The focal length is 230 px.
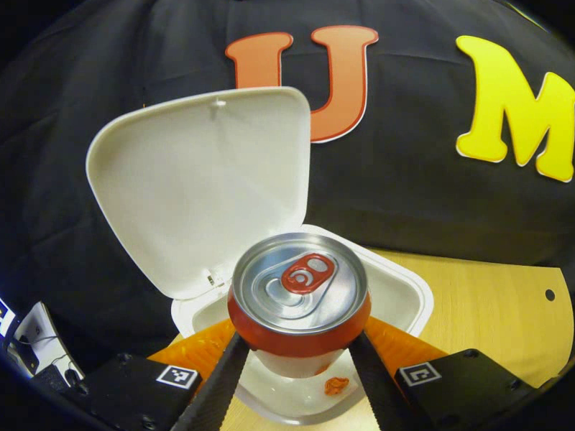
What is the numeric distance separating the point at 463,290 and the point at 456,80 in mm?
507

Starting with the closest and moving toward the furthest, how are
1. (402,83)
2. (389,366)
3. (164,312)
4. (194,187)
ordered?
(389,366) → (194,187) → (402,83) → (164,312)

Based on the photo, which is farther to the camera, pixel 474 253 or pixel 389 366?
pixel 474 253

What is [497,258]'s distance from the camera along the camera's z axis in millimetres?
411

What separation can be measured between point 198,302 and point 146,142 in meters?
0.149

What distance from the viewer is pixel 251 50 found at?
335 mm

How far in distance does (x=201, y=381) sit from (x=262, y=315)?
44 millimetres

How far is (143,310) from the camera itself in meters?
0.616

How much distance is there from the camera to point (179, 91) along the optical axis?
1.390 feet

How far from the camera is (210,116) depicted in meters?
0.133

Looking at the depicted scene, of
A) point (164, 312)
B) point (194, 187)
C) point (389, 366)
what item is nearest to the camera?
point (389, 366)

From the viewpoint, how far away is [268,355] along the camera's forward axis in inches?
3.49

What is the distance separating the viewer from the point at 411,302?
161mm

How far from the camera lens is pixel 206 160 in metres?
0.151

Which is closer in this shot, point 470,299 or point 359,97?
point 359,97

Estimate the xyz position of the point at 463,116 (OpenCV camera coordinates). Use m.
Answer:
(0.287, -0.192, 0.264)

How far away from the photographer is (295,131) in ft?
0.606

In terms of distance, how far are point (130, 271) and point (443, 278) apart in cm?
86.9

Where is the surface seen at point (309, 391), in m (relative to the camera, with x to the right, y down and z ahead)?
(0.028, 0.317, 0.260)

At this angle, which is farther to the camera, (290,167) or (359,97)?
(359,97)

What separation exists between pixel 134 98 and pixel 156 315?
79.2 cm

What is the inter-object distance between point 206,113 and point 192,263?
0.136 metres

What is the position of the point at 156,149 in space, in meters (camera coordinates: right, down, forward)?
(-0.083, -0.048, 0.123)
